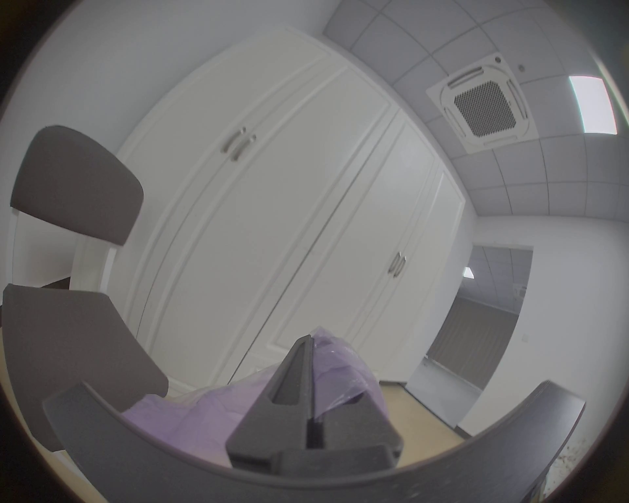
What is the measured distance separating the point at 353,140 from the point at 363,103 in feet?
0.75

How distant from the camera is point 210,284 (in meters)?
0.49

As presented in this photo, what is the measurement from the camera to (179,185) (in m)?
0.42

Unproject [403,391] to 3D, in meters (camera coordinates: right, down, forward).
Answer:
(1.193, 1.875, 1.722)

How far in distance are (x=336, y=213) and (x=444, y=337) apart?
5.60 meters

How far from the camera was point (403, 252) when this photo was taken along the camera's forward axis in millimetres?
748

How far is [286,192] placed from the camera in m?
0.54

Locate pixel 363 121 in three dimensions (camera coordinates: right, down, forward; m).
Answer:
(0.212, -0.571, 0.608)

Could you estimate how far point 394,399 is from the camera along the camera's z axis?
1.44 metres

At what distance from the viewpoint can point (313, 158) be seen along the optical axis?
0.56 m

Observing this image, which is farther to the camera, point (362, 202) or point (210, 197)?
point (362, 202)

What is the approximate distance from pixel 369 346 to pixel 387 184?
765 mm

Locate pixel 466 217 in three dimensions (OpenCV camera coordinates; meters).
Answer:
(2.008, -0.458, 1.757)

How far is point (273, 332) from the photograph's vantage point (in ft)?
1.89

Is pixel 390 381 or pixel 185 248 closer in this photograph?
pixel 185 248

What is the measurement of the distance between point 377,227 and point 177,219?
28.70 inches

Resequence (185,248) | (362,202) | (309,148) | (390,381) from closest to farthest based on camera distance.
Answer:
(185,248)
(309,148)
(362,202)
(390,381)

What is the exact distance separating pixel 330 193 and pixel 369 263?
32.1 centimetres

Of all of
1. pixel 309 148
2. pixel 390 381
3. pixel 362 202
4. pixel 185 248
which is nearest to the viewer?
pixel 185 248

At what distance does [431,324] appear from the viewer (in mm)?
1863

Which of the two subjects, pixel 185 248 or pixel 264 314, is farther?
pixel 264 314

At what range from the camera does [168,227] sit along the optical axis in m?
0.42

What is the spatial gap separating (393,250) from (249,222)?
0.61 m
